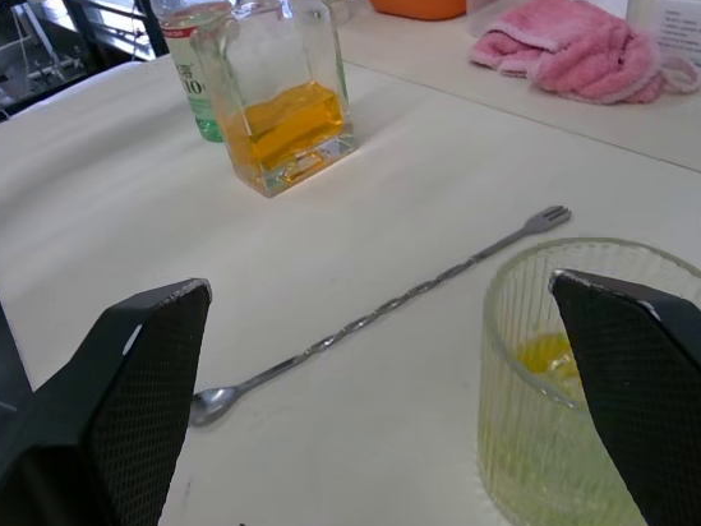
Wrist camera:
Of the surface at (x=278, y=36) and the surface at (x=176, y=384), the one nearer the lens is the surface at (x=176, y=384).
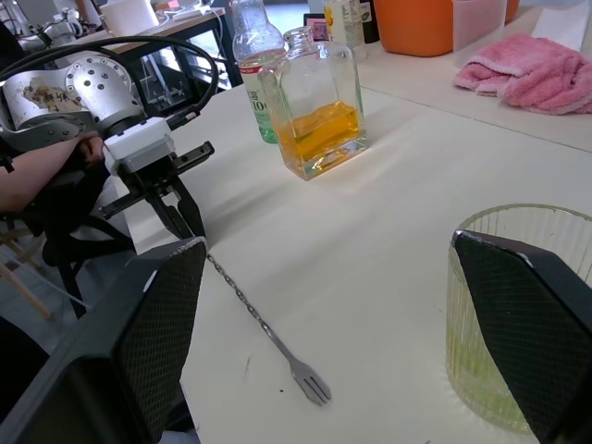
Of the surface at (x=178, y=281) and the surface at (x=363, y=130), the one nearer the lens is the surface at (x=178, y=281).
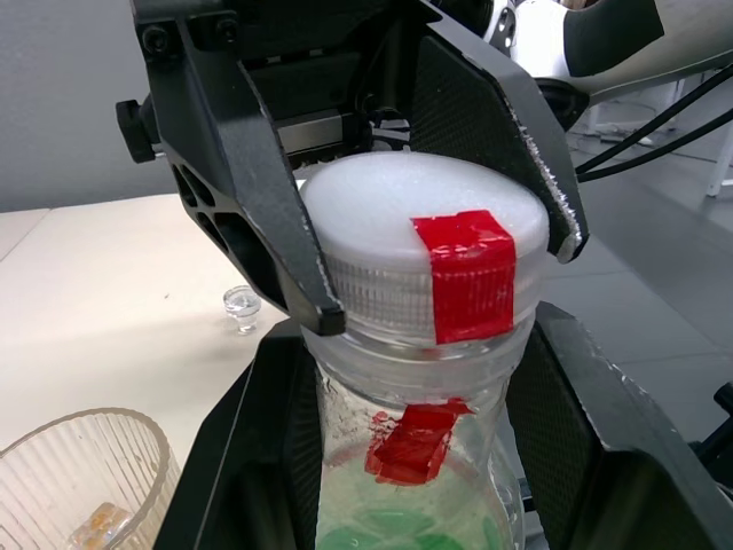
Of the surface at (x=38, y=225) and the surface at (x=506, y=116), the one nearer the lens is the surface at (x=506, y=116).
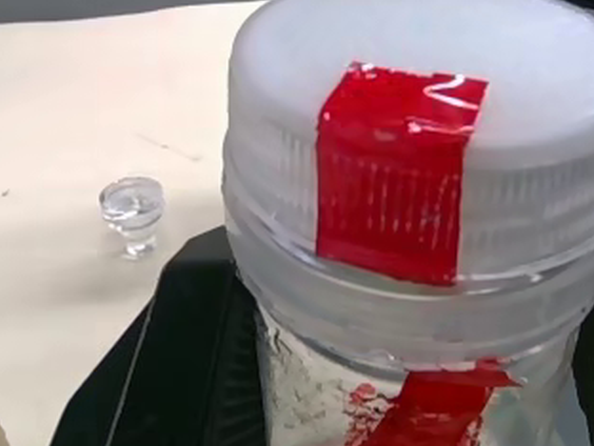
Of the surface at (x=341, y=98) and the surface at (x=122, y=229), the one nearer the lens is the surface at (x=341, y=98).
